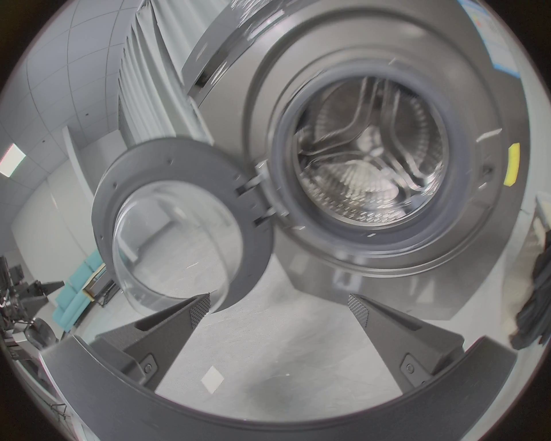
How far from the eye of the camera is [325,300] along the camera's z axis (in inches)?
19.32

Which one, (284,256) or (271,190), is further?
(284,256)

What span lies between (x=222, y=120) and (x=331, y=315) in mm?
656

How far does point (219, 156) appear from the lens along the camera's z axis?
0.249m

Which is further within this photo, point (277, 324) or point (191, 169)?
point (277, 324)

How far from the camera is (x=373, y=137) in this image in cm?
35.0

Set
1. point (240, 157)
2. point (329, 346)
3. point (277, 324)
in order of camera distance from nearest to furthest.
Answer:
point (240, 157) → point (329, 346) → point (277, 324)

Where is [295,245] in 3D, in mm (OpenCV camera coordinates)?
(44, 56, 337)

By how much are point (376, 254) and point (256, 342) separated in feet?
1.738

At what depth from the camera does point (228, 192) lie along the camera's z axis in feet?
0.892

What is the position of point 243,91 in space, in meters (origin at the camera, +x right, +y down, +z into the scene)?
(-0.056, -0.219, 0.202)

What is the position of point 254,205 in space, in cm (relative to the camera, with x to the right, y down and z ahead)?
(-4.3, -3.0, 29.7)

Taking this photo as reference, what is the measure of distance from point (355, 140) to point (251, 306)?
77.2cm

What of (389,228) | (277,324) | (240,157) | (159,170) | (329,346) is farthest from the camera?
(277,324)

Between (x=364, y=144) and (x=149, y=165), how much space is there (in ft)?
1.755

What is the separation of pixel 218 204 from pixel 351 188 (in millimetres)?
426

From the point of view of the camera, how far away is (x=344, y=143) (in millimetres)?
416

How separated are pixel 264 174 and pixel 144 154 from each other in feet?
0.731

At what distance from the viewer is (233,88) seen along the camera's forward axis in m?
0.206

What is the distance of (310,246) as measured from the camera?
12.43 inches

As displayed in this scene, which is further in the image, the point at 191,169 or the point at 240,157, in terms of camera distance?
the point at 240,157

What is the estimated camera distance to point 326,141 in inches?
17.81

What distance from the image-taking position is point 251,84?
18.8cm
